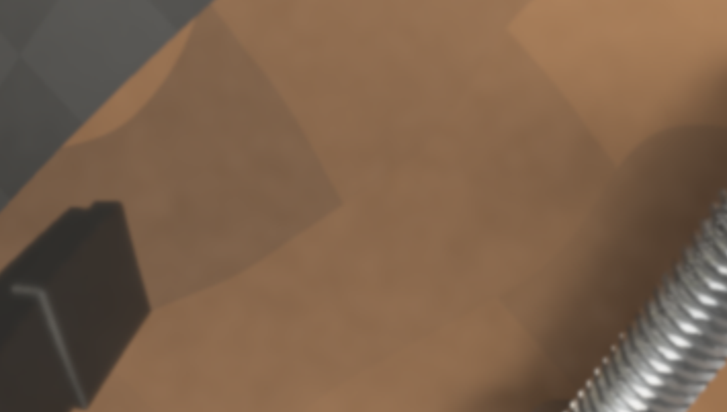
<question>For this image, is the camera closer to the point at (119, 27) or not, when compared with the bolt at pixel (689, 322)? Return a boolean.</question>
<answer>false</answer>
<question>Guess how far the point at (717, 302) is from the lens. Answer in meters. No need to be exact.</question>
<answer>0.12 m</answer>
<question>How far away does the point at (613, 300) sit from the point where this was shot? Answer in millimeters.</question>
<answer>149 mm</answer>
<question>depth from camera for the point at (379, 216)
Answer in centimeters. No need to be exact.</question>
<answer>15 cm</answer>
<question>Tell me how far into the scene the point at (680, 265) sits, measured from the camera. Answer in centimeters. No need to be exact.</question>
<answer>13 cm</answer>
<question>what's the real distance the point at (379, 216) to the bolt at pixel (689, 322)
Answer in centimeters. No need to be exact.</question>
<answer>6 cm</answer>
